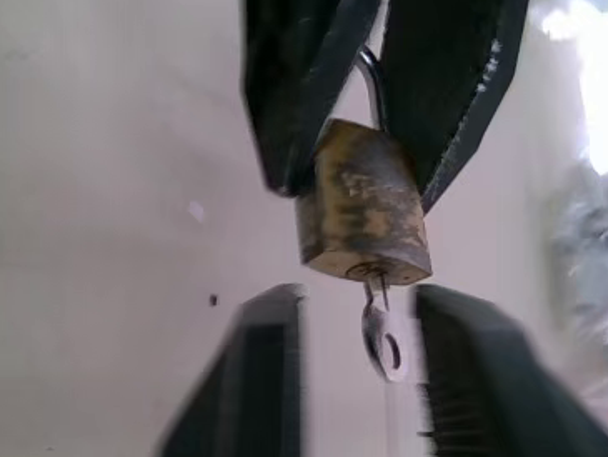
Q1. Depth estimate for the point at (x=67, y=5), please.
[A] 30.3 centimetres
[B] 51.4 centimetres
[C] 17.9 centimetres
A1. [C] 17.9 centimetres

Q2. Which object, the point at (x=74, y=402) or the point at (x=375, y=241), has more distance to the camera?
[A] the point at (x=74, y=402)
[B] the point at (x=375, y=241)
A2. [A] the point at (x=74, y=402)

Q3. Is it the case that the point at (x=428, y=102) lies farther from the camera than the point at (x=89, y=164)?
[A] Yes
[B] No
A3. [B] No

